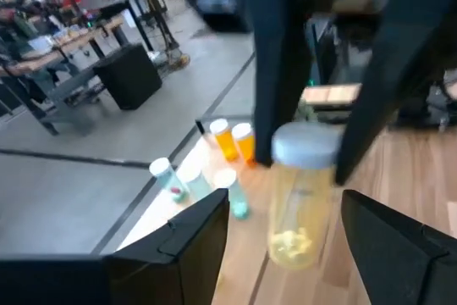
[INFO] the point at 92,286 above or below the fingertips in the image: Below
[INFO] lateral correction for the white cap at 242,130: Left
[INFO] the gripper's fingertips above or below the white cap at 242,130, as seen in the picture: Below
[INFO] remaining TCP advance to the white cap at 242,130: 10in
